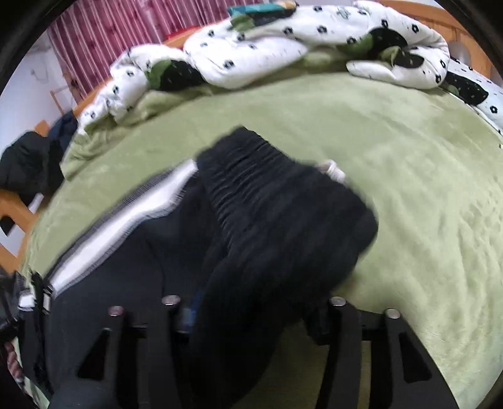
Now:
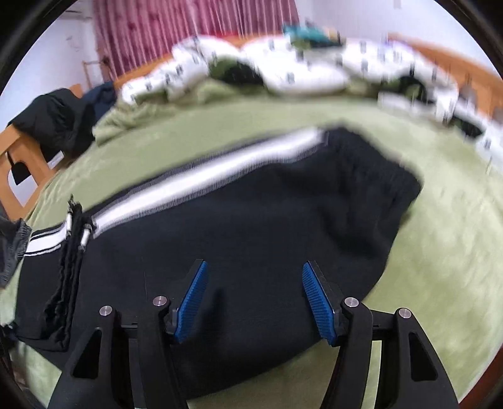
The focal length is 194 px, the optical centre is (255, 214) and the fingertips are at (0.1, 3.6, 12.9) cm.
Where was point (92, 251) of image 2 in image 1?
[54, 312]
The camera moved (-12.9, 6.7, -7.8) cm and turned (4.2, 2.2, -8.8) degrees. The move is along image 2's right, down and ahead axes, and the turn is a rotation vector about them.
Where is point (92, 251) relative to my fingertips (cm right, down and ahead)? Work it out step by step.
Match in image 1: (54, 312)
Lens distortion: too large to triangulate
Depth by eye ≈ 17.7 cm
Right of the camera ≈ -20.6 cm
Down from the camera ≈ 4.7 cm
From the fingertips = (right, down, depth) - fingertips = (-20.6, 4.7, 17.7) - (0.1, 3.6, 12.9) = (-20.7, 1.1, 4.8) cm
Between the fingers? no
